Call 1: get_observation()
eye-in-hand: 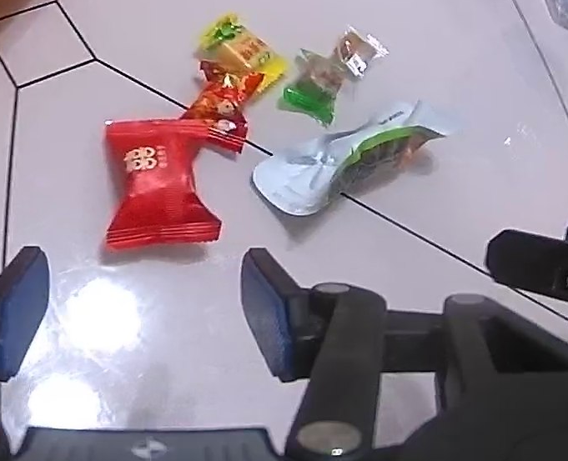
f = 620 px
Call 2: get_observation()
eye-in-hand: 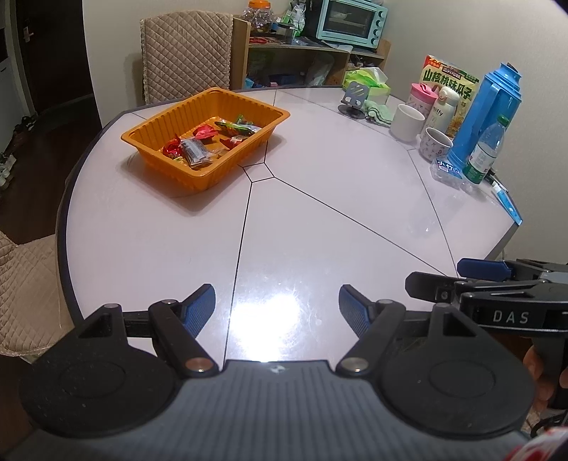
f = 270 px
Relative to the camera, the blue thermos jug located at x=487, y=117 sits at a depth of 46.8cm.
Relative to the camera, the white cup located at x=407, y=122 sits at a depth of 61.0cm.
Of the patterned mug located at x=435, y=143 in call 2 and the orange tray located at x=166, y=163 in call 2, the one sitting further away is the patterned mug.
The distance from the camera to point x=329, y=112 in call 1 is 33.5cm.
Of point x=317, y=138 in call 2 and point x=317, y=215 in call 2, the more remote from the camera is point x=317, y=138 in call 2.
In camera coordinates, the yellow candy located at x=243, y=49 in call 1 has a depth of 31.9cm.
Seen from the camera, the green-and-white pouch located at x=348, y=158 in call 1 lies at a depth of 29.3cm.
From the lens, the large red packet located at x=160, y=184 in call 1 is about 25.2cm away.
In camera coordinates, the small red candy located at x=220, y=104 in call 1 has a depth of 29.3cm.
